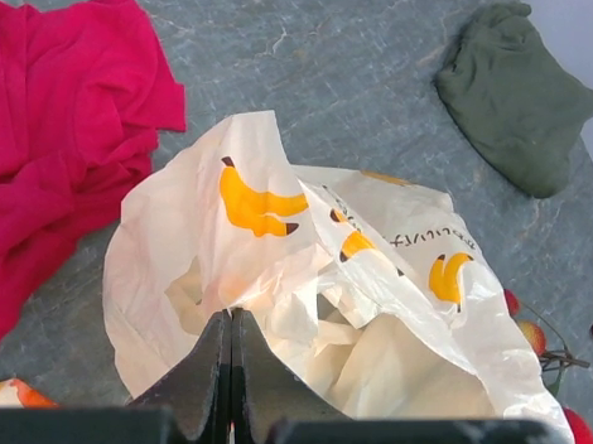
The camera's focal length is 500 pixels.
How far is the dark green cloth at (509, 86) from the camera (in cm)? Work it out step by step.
Physical span ≈ 23.0 cm
Endpoints: (464, 30), (570, 160)
Apparent span = sqrt((570 - 464)^2 + (160 - 30)^2) = 168 px
Distance = focal length * physical span / apparent span = 500 * 23.0 / 168 = 68.5 cm
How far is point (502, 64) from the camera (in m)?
0.673
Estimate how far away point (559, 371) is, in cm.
52.0
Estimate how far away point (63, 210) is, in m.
0.388
